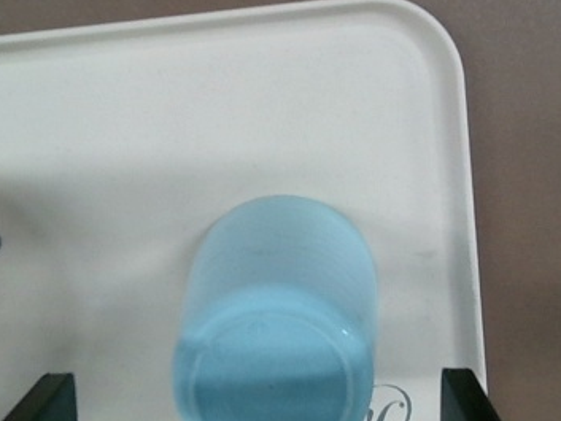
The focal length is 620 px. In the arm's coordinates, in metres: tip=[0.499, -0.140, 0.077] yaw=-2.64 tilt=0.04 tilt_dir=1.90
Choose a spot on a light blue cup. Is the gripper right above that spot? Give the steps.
Light blue cup: at (272, 369)
Going straight down, the gripper lands at: (261, 382)
Error right in the picture ≈ 0.003 m
Error up in the picture ≈ 0.006 m
Picture right, in the arm's axes = (cos(yaw), sin(yaw)) = (cos(-2.64), sin(-2.64)) = (-0.877, -0.481)
Picture up, in the arm's axes = (-sin(yaw), cos(yaw)) = (0.481, -0.877)
Move = error right × picture right + error up × picture up = 0.003 × (-0.877, -0.481) + 0.006 × (0.481, -0.877) = (0.000, -0.007) m
New position = tip + move = (0.499, -0.140) + (0.000, -0.007) = (0.499, -0.147) m
Distance to move = √(0.000² + (-0.007)²) = 0.007 m
Lined up (within 0.02 m)? 0.007 < 0.02, so yes
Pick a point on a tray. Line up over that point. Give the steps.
Tray: at (75, 158)
Going straight down, the gripper lands at: (261, 382)
Error right in the picture ≈ -0.077 m
Error up in the picture ≈ 0.050 m
Picture right, in the arm's axes = (cos(yaw), sin(yaw)) = (cos(-2.64), sin(-2.64)) = (-0.877, -0.481)
Picture up, in the arm's axes = (-sin(yaw), cos(yaw)) = (0.481, -0.877)
Move = error right × picture right + error up × picture up = -0.077 × (-0.877, -0.481) + 0.050 × (0.481, -0.877) = (0.092, -0.007) m
New position = tip + move = (0.499, -0.140) + (0.092, -0.007) = (0.591, -0.147) m
Distance to move = √(0.092² + (-0.007)²) = 0.092 m
Lined up before moving (within 0.02 m)? 0.092 ≥ 0.02, so no
